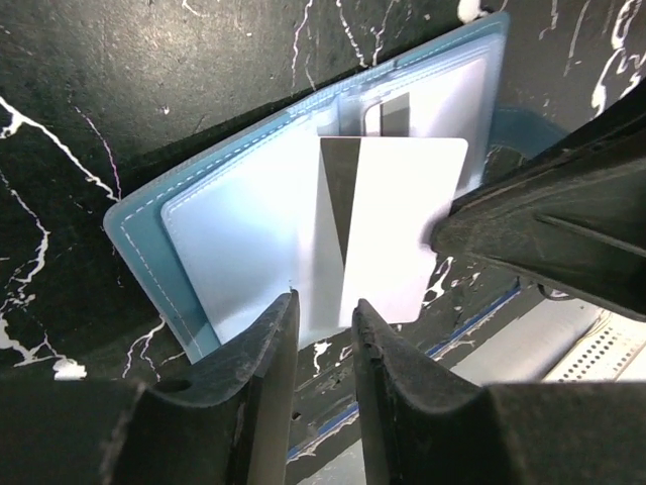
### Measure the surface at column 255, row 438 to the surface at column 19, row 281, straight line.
about 3.2 in

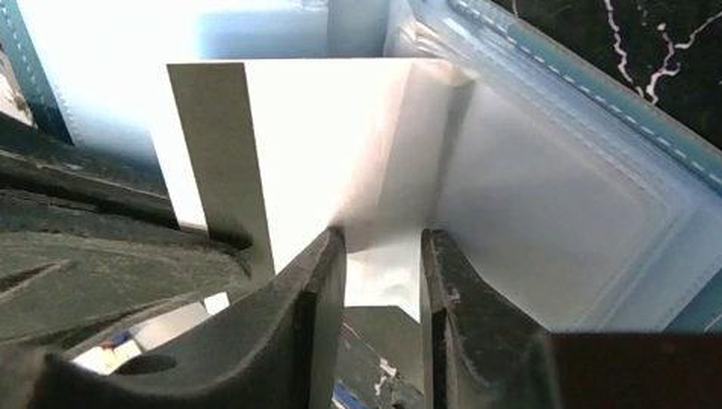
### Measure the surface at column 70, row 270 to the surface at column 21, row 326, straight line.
about 0.9 in

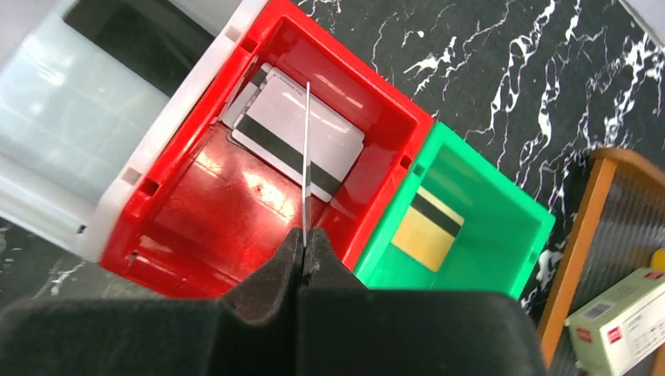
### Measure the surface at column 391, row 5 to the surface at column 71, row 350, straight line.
about 13.3 in

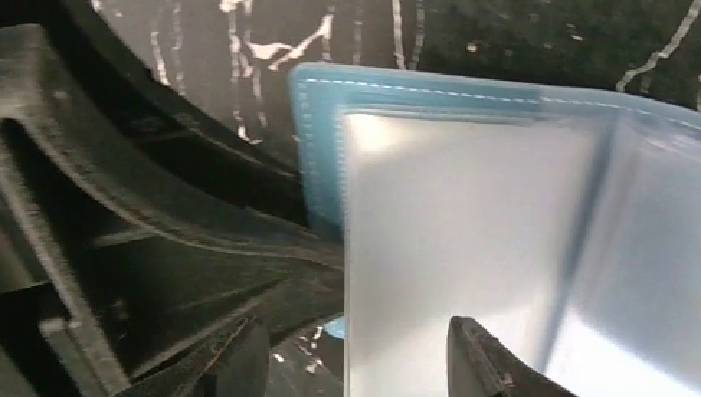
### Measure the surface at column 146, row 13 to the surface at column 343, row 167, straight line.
about 5.8 in

